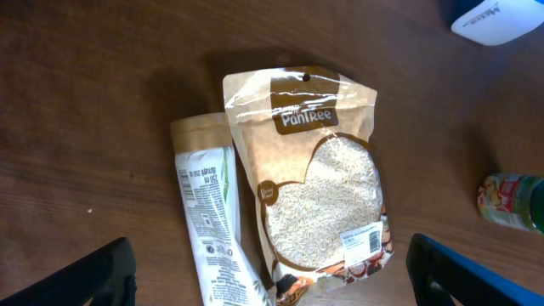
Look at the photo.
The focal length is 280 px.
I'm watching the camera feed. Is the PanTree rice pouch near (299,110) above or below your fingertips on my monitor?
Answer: above
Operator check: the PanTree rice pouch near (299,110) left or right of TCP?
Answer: right
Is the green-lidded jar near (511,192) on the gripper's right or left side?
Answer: right
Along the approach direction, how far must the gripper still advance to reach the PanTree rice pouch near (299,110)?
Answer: 19.3 centimeters
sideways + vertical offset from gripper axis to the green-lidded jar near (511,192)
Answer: right by 28.6 centimeters and down by 11.3 centimeters
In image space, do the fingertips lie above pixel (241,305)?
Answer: yes
